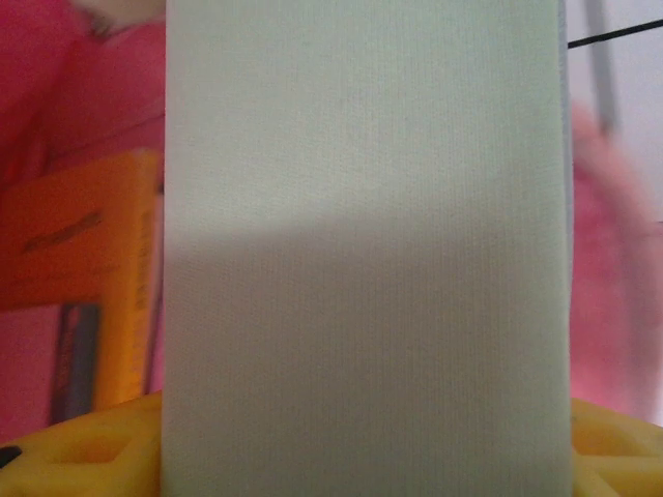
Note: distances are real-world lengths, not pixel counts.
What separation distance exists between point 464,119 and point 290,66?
2.7cm

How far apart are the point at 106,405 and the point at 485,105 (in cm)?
22.2

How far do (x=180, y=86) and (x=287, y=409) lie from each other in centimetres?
5.1

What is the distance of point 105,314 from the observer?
0.22 m

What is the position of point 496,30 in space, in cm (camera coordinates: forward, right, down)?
(6.2, 2.5, -3.4)

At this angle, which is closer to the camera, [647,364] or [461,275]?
[461,275]

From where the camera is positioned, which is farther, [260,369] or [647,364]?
[647,364]

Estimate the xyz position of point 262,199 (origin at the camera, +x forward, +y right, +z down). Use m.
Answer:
(0.060, -0.010, -0.008)

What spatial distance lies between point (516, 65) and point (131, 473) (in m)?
0.08

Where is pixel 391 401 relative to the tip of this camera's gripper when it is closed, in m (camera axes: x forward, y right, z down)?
(-0.036, 0.006, -0.014)

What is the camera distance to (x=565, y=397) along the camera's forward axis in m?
0.06

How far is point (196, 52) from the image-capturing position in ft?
0.20

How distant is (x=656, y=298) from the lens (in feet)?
0.57

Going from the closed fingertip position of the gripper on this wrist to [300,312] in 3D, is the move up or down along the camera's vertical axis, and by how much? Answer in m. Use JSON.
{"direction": "up", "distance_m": 0.026}

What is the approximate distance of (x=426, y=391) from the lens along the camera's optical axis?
0.06 m

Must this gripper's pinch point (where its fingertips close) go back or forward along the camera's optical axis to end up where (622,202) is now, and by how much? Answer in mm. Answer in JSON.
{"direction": "forward", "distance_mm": 92}

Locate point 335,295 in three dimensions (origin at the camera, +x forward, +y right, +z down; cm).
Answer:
(5.9, 0.1, 0.6)

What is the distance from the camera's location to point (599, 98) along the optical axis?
0.20 m

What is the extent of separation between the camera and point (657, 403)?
16.5 centimetres

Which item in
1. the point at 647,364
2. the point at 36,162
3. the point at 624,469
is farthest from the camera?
the point at 36,162

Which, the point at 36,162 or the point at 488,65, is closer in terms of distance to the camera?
the point at 488,65

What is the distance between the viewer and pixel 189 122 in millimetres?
62

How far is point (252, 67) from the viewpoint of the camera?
0.06m

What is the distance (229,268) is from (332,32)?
0.126 ft

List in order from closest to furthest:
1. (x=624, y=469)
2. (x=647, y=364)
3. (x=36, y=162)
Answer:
(x=624, y=469)
(x=647, y=364)
(x=36, y=162)

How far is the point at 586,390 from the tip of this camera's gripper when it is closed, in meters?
0.14

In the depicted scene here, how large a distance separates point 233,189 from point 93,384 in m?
0.20
